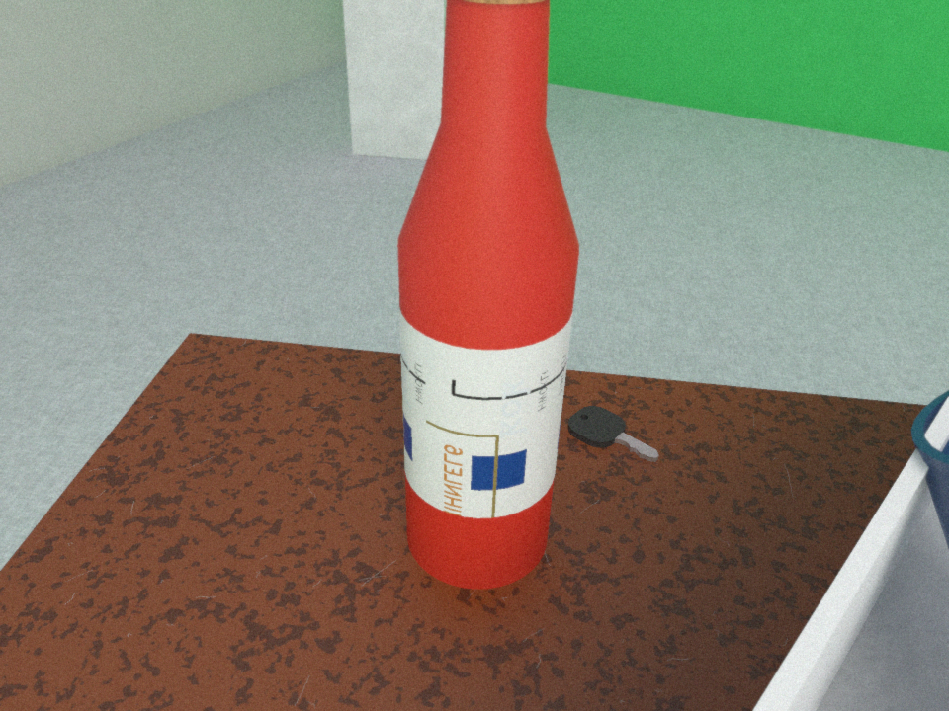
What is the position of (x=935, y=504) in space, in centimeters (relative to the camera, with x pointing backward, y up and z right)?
(-21.1, -3.9, 12.2)

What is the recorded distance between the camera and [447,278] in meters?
0.240

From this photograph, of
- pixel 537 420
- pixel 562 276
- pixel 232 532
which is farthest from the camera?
pixel 232 532

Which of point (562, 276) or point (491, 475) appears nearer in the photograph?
point (562, 276)

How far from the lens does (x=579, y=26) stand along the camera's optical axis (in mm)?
3509

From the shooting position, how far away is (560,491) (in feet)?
1.192

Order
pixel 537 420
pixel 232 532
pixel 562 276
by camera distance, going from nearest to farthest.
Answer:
pixel 562 276, pixel 537 420, pixel 232 532

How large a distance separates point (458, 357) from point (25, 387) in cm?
174.0

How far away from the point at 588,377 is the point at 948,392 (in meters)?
0.218

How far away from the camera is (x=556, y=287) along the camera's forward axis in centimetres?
24.8

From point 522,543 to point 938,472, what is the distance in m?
0.154

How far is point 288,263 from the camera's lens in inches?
86.49

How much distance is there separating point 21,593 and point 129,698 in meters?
0.071

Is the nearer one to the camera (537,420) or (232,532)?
(537,420)

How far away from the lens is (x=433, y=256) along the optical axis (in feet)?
0.792

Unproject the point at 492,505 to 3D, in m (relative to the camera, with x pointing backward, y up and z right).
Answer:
(-0.290, -0.055, 0.007)

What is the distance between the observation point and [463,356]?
25.4 cm

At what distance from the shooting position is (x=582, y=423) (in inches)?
15.67

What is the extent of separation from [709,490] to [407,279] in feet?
0.629

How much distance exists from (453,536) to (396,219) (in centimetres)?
221.0

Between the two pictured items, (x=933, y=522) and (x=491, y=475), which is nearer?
(x=491, y=475)

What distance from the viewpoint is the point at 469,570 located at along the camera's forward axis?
0.310 meters

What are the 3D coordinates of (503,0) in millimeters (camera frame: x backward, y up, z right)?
(-207, 92, 8)
